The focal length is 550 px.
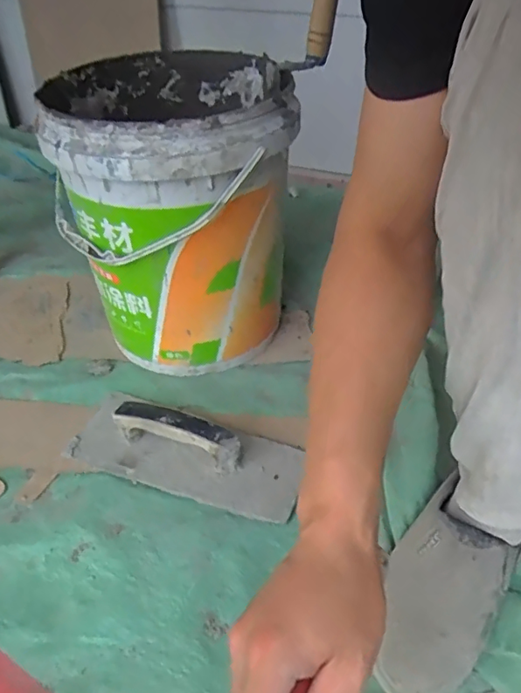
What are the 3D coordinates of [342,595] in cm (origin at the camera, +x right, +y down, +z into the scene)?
(4.9, 14.8, 32.6)

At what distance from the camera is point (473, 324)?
36.4 cm

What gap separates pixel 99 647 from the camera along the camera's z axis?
0.520 metres

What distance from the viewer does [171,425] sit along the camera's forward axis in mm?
646

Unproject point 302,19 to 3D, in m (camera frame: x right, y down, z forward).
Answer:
(0.135, -1.039, 1.742)

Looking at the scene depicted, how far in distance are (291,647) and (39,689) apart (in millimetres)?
322

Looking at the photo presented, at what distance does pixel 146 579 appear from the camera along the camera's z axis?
568 millimetres

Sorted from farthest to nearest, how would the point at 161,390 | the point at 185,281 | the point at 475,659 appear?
the point at 161,390 > the point at 185,281 > the point at 475,659

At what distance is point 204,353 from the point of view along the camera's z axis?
78.9 centimetres

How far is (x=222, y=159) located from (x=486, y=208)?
1.232 ft

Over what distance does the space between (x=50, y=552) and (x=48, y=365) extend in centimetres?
32.2

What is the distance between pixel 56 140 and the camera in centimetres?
63.6

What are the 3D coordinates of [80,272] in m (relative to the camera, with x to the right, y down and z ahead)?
(-0.338, -0.139, 1.033)

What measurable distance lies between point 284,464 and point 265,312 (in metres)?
0.252

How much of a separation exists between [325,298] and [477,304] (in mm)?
135

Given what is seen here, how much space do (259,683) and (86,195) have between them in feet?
1.836

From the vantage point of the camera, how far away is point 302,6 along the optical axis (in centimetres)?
172.9

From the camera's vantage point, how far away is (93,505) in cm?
63.4

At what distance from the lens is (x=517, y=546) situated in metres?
0.521

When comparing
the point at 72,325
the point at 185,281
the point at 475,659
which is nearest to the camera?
the point at 475,659

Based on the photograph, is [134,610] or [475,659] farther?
[134,610]

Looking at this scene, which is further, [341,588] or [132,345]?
[132,345]

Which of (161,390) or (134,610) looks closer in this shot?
(134,610)
